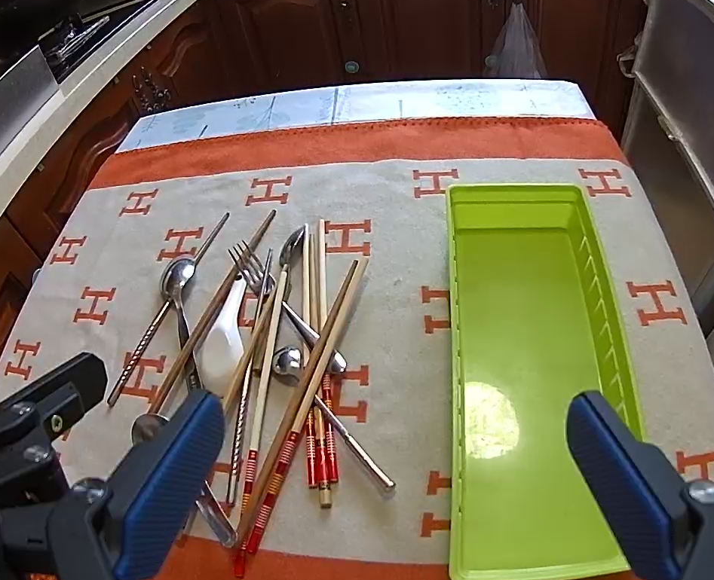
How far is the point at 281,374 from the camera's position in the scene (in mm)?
346

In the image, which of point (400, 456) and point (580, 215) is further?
point (580, 215)

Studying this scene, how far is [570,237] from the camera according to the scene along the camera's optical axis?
0.374m

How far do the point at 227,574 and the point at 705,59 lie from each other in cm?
104.5

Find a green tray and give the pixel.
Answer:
[461, 351]

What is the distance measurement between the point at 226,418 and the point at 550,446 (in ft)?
0.764

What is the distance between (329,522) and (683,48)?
1036mm

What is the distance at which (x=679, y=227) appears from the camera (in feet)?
2.747

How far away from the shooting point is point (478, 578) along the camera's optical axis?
213mm

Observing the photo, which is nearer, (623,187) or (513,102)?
(623,187)

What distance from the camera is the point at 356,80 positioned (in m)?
1.145

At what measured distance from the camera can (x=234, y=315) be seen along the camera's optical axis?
37.3 cm

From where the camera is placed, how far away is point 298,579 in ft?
0.830

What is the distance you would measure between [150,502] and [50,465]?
3.2cm

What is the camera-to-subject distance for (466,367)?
0.324 m

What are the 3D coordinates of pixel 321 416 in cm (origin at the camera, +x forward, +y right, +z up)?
(31.5, -2.6, -8.9)

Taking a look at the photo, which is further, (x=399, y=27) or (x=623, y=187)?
(x=399, y=27)

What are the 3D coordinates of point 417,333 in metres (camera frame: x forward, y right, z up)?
(0.349, 0.046, -0.033)
